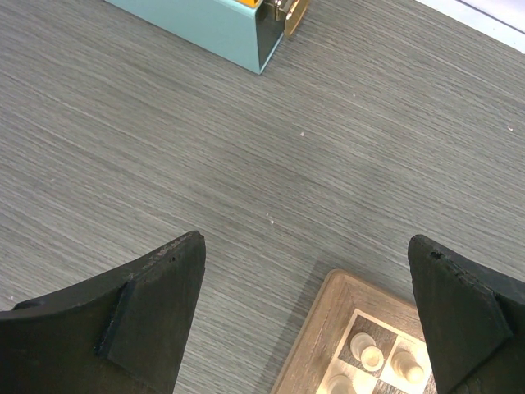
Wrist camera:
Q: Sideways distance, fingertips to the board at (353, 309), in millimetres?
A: 30 millimetres right
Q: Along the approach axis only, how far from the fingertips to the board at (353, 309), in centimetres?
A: about 1.2 centimetres
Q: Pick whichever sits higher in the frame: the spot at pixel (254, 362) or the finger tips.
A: the finger tips
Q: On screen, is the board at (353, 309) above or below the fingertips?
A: below
